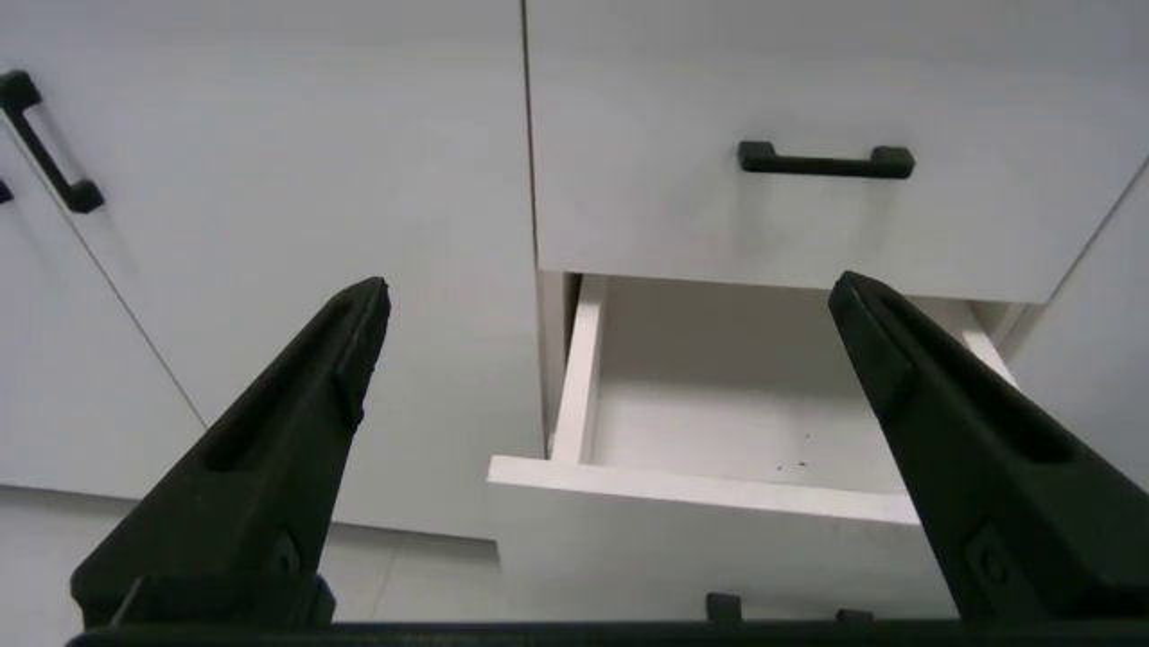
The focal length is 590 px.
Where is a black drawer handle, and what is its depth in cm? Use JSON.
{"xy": [887, 164], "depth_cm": 34.2}
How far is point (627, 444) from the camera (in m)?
0.531
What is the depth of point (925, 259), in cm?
40.3
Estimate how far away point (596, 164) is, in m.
0.379
